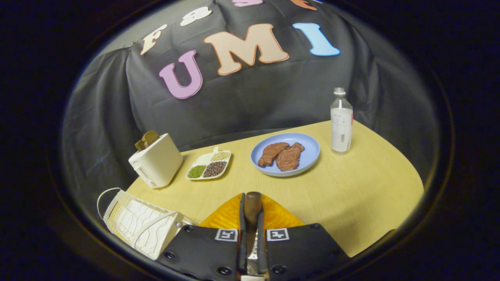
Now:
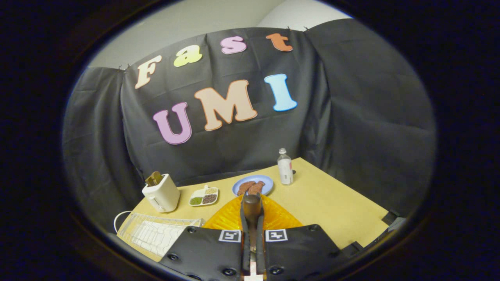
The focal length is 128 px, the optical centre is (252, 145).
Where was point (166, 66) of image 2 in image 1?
[172, 28]
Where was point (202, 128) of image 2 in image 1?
[215, 74]
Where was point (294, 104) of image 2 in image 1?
[337, 51]
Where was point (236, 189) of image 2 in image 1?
[258, 154]
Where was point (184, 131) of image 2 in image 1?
[194, 81]
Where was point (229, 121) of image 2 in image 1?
[250, 62]
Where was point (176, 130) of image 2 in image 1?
[184, 82]
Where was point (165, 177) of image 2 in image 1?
[161, 138]
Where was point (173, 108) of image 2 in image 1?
[180, 59]
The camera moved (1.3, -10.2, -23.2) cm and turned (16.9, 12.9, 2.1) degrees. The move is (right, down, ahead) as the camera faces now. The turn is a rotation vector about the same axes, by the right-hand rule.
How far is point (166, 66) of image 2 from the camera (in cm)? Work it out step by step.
Match in image 1: (172, 28)
Lens distortion: too large to triangulate
Estimated depth ≈ 64.9 cm
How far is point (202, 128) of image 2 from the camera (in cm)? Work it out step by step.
Match in image 1: (215, 74)
Lens distortion: too large to triangulate
Estimated depth ≈ 80.6 cm
